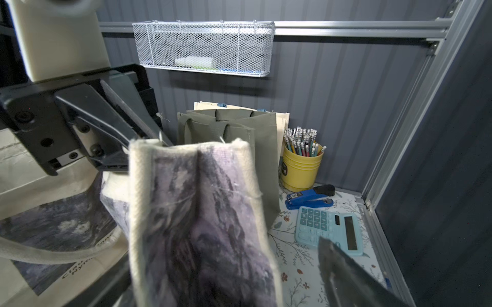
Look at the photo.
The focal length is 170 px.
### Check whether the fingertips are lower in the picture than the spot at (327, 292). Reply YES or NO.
NO.

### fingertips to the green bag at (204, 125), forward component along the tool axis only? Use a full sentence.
The approach depth from the fingertips to the green bag at (204, 125) is about 27.1 cm.

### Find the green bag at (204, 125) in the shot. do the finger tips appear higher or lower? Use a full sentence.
The finger tips are lower in the shot.

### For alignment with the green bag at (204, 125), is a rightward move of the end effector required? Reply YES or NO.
NO.

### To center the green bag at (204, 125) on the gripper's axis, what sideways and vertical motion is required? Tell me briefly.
Go 7.3 cm to the left and 2.5 cm down.

